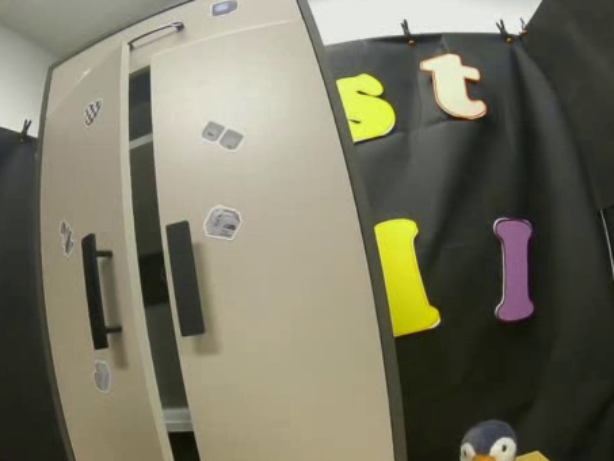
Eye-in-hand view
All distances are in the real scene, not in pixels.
(1) How much is the distance from the spot at pixel (186, 323) to the spot at pixel (256, 186)? Round it. Reply in plain English.
Solution: Between the spot at pixel (186, 323) and the spot at pixel (256, 186), the distance is 19 centimeters.
(2) As seen in the photo, which lies farther from the camera: the spot at pixel (293, 80) or the spot at pixel (412, 205)? Reply in plain English.
Solution: Depth comparison of the spot at pixel (293, 80) and the spot at pixel (412, 205): the farther is the spot at pixel (412, 205).
(3) How far off is the spot at pixel (256, 186) from whoever took this picture? Round it. Reply in plain English.
Solution: The distance between the camera and the spot at pixel (256, 186) comes out to 46 centimeters.
(4) Guess how far the spot at pixel (590, 244) is from the lens. Round it. Reply in plain English.
Solution: The z-distance from the camera to the spot at pixel (590, 244) is 93 centimeters.
(5) What's the z-distance of the spot at pixel (186, 323) from the camera? Round it. Reply in plain English.
Solution: The spot at pixel (186, 323) lies at roughly 41 centimeters from the camera.
(6) Need depth of the spot at pixel (312, 155) from the camera. Round it. Reply in plain English.
Solution: The camera is separated from the spot at pixel (312, 155) by 47 centimeters.
(7) i need the depth for the spot at pixel (408, 106)
Round it. Reply in plain English.
Solution: The spot at pixel (408, 106) is at a depth of 109 centimeters.
